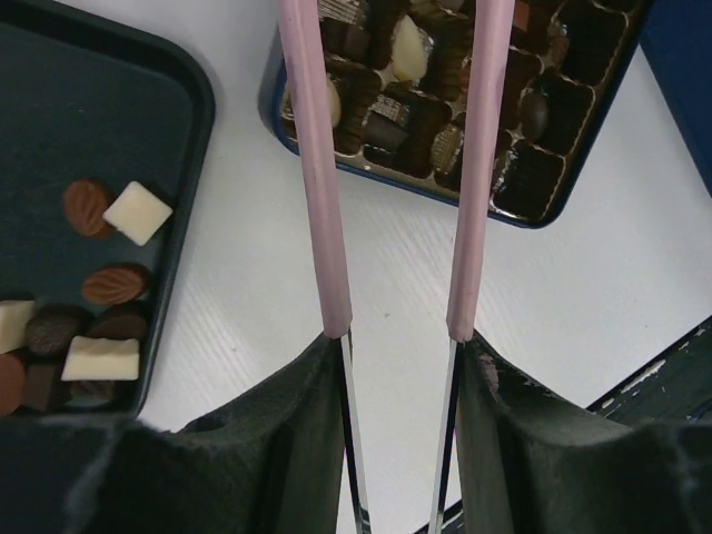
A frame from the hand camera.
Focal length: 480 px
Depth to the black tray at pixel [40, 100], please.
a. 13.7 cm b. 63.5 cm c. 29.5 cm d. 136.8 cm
c. 29.5 cm
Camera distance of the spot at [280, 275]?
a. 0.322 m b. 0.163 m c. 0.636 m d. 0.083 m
a. 0.322 m
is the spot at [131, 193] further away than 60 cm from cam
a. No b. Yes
a. No
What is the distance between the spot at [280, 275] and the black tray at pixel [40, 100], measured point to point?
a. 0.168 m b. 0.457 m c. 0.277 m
a. 0.168 m
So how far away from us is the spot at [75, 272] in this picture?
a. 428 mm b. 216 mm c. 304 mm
c. 304 mm
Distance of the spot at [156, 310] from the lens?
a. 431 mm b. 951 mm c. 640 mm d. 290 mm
d. 290 mm
